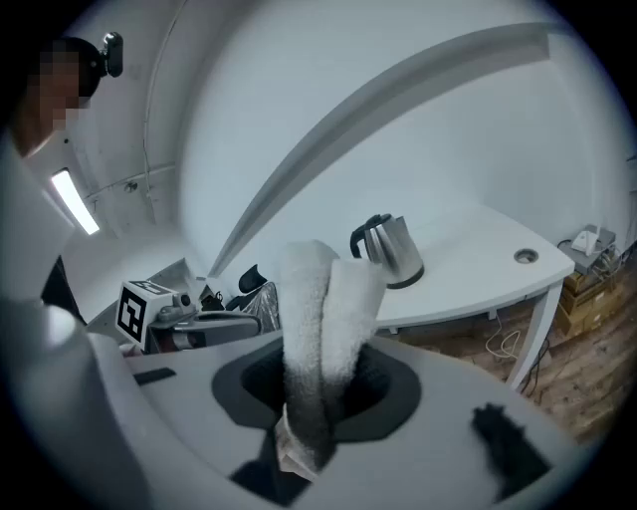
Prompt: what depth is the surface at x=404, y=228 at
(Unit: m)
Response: 0.404

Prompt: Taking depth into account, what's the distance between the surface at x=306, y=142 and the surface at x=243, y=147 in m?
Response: 0.495

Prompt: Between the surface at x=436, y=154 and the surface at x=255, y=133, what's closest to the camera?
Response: surface at x=436, y=154

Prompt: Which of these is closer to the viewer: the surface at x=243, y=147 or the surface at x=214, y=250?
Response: surface at x=243, y=147

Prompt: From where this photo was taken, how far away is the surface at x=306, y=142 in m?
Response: 0.696

